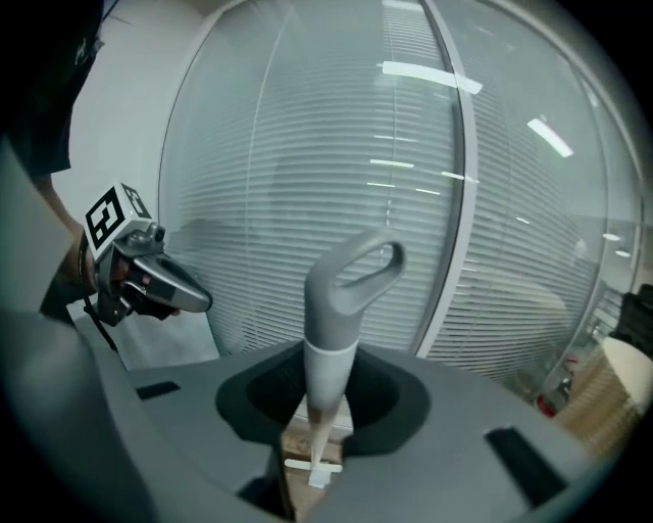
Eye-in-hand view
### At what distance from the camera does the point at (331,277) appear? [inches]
Roughly 2.6 inches.

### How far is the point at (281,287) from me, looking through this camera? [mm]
Roughly 425 millimeters.

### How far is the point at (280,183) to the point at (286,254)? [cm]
Roughly 18.3 centimeters.

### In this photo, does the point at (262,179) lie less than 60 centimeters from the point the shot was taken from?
Yes.

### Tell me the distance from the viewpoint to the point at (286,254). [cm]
Roughly 39.6 centimeters.

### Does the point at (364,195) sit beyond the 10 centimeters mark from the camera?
Yes.

